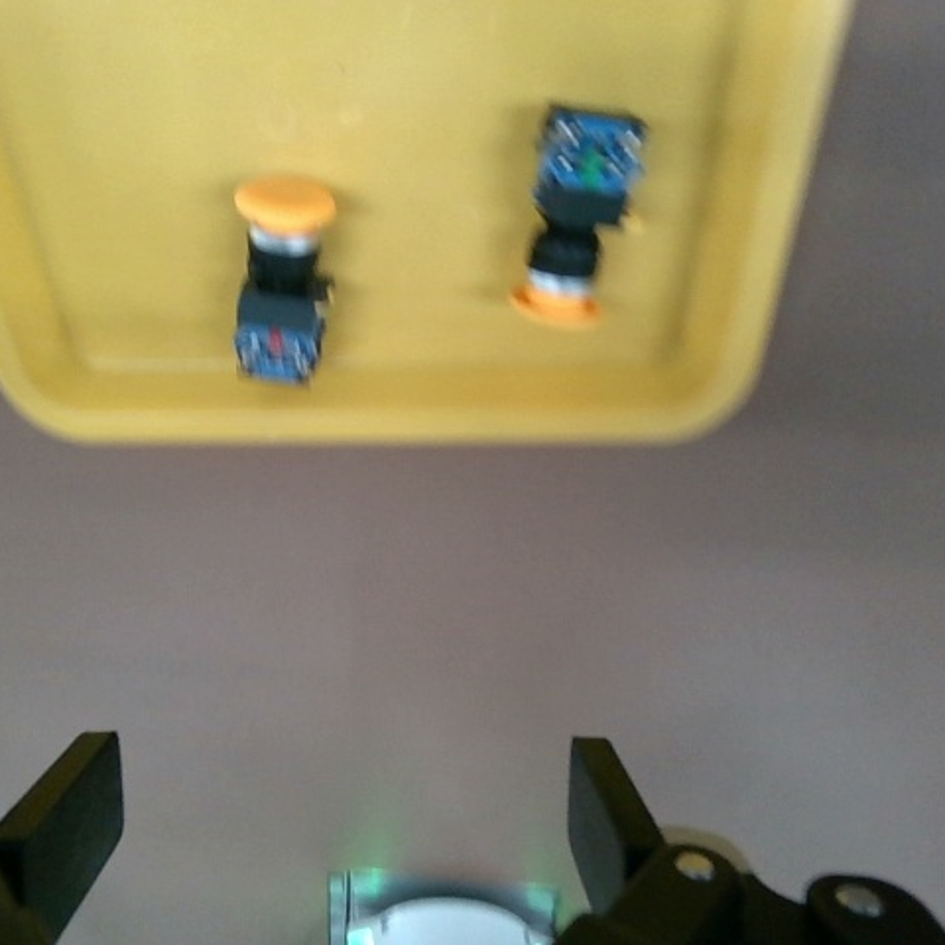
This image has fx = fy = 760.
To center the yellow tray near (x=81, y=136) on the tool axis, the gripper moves 4.7 in to the left and 7.1 in up.
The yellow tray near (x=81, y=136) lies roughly 10.7 in from the fingertips.
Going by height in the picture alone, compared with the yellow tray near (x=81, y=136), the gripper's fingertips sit lower.
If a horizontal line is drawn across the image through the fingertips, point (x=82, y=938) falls below it.
